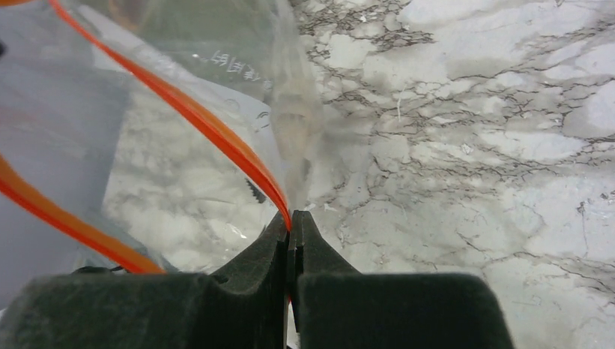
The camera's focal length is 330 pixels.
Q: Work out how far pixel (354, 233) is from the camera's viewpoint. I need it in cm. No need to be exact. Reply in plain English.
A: The image puts pixel (354, 233) at a depth of 36 cm.
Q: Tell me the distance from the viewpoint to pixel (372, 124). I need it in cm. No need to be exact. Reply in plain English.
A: Pixel (372, 124) sits 36 cm from the camera.
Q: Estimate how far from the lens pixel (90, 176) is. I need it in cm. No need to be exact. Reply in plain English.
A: In this image, the depth of pixel (90, 176) is roughly 66 cm.
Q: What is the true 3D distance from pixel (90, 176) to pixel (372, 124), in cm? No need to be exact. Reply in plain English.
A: A straight line from pixel (90, 176) to pixel (372, 124) would be 61 cm long.
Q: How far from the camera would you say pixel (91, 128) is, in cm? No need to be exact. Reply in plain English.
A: From the look of it, pixel (91, 128) is 65 cm from the camera.
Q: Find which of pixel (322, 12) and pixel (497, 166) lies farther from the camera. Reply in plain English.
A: Ranking pixel (322, 12) and pixel (497, 166) by depth, the farther comes out as pixel (322, 12).
